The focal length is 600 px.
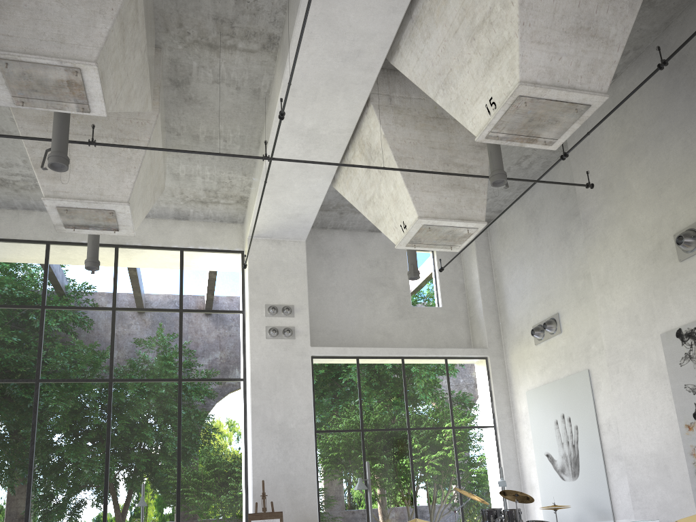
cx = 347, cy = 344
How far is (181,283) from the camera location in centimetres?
1432

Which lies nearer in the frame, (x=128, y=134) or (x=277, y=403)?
(x=128, y=134)

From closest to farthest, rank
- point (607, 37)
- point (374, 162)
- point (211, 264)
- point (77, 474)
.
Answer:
point (607, 37) → point (374, 162) → point (77, 474) → point (211, 264)

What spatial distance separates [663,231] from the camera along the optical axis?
31.4ft

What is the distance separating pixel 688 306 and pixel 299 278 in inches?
326

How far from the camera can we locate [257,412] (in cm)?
1318

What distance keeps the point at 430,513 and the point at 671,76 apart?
84.2 feet

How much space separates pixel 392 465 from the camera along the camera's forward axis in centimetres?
3012

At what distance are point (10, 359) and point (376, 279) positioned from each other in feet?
58.9

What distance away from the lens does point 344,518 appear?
106 ft

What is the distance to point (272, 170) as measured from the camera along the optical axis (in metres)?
11.5

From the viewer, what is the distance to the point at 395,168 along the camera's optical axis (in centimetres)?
927

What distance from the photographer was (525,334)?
46.7ft

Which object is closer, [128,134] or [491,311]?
[128,134]

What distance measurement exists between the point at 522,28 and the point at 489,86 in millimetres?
800

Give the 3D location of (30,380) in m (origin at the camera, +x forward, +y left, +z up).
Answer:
(12.89, 6.86, -0.78)

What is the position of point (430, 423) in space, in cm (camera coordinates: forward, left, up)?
(3287, -455, -439)

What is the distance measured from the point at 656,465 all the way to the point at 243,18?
9.46 metres

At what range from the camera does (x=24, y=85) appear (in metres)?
5.92

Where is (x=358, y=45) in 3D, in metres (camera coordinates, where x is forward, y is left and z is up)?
(8.52, -0.15, 4.25)

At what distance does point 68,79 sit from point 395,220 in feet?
18.4

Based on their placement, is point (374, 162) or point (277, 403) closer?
point (374, 162)

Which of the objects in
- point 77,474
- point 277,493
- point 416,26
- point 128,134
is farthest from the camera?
point 77,474
